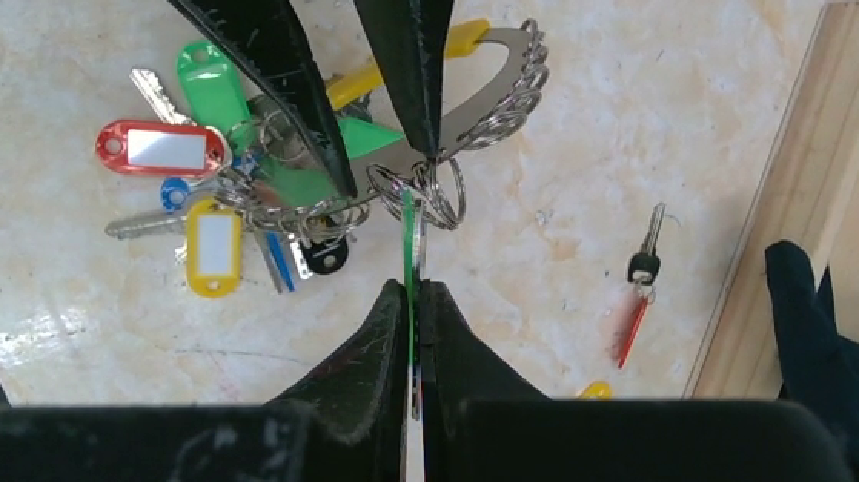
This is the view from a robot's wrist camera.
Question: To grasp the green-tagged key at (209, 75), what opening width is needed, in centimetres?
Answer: It measures about 2.2 centimetres.

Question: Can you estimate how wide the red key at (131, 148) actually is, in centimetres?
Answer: I'd say 2.2 centimetres.

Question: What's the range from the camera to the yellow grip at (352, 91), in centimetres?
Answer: It's about 25.3 centimetres away.

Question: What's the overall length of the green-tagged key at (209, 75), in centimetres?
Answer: Roughly 4.8 centimetres.

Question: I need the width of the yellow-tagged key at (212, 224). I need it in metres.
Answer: roughly 0.022 metres

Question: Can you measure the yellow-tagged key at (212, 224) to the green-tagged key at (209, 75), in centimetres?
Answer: Just about 6.4 centimetres.

